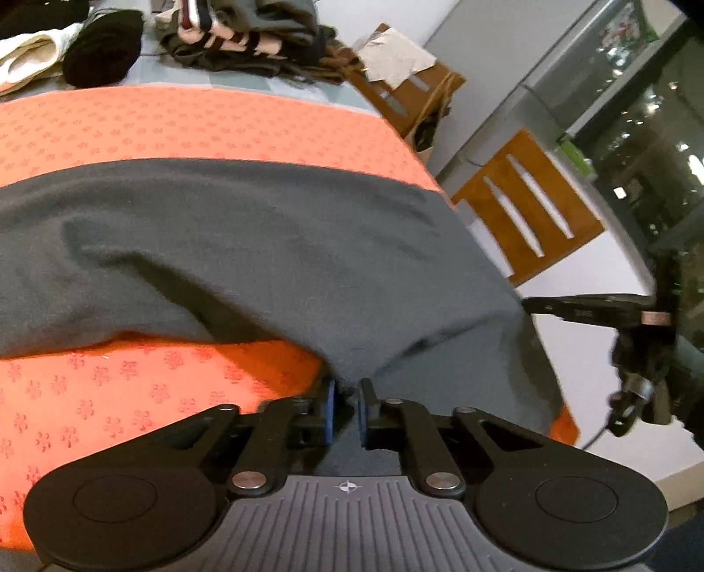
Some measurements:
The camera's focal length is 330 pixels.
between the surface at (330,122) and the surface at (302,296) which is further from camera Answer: The surface at (330,122)
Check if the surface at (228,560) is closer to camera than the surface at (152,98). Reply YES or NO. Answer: YES
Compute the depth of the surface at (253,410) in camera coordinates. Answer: 176 mm
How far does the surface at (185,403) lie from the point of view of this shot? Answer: 159 mm
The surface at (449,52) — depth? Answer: 1008 mm
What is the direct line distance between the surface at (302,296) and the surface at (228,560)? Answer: 172 mm
